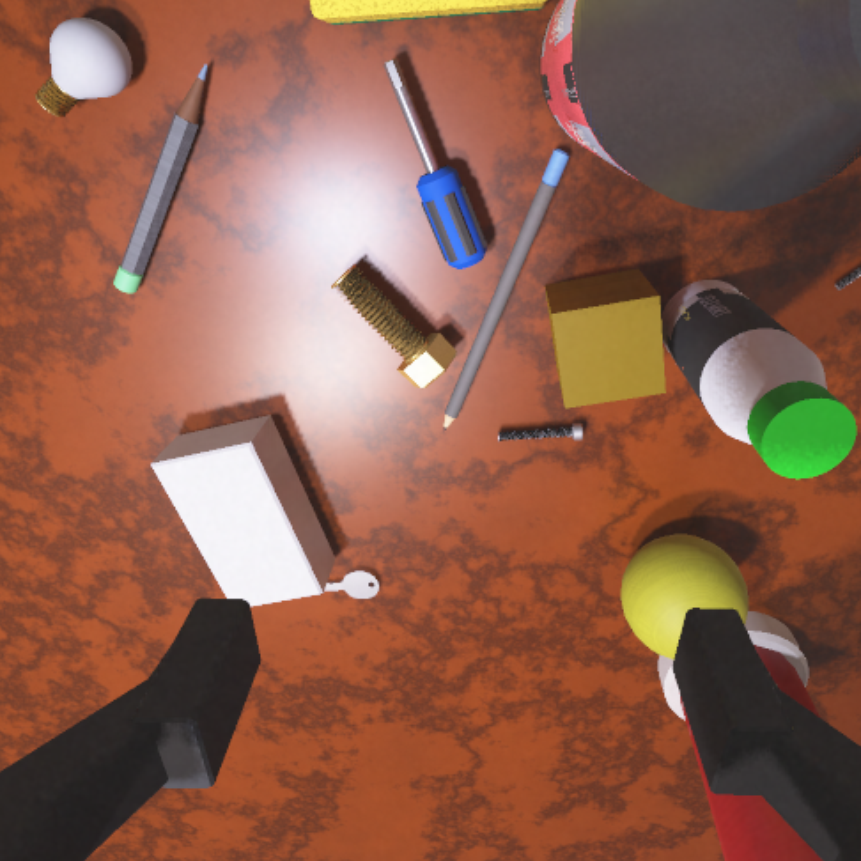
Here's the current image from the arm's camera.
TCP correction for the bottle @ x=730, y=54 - Right 40mm, then up 98mm
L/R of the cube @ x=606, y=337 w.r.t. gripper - Right
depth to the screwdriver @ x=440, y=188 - 262mm
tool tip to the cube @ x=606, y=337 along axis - 161mm
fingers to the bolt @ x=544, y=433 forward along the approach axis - 198mm
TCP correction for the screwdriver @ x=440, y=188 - Left 15mm, then up 52mm
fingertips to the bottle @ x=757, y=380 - 146mm
